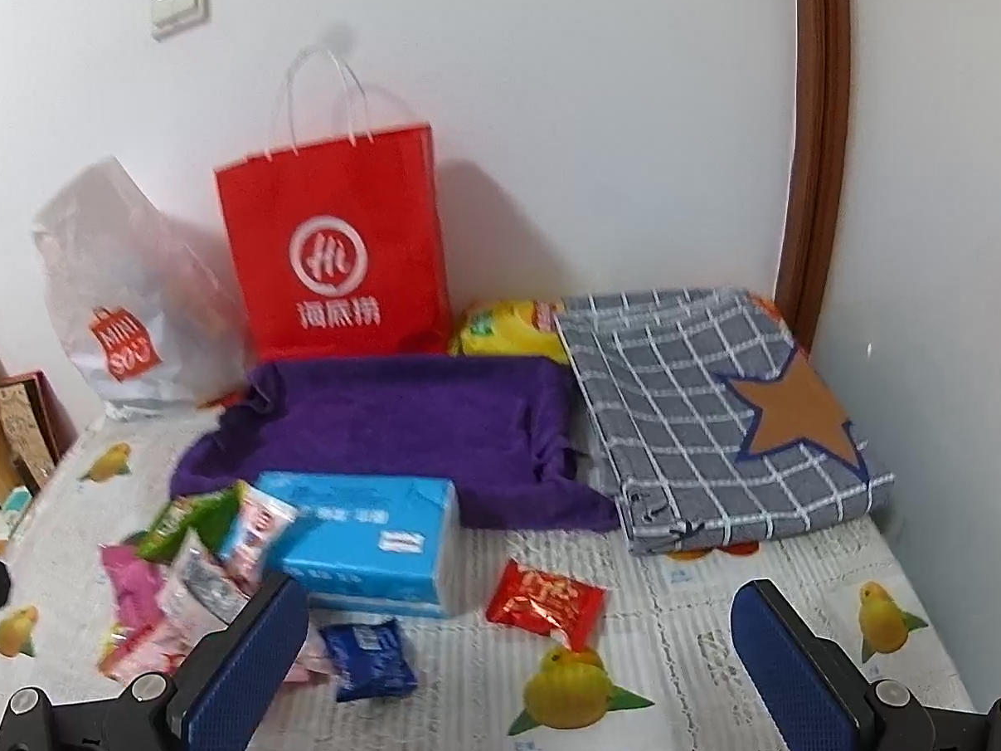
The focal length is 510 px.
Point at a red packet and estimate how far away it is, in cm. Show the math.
Location: (546, 601)
Endpoints: (495, 588), (598, 622)
Apparent span = √((598 - 495)² + (622 - 588)²) = 108 px
Physical span ≈ 7.1 cm
Depth = focal length × physical span / apparent span = 510 × 7.1 / 108 = 33.5 cm
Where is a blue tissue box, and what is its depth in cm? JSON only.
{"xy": [367, 543], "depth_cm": 30.7}
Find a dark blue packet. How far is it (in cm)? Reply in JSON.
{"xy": [371, 655], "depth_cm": 28.3}
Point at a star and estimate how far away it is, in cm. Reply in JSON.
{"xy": [796, 410], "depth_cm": 44.6}
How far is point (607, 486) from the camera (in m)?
0.405
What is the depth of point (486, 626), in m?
0.323
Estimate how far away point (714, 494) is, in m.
0.373
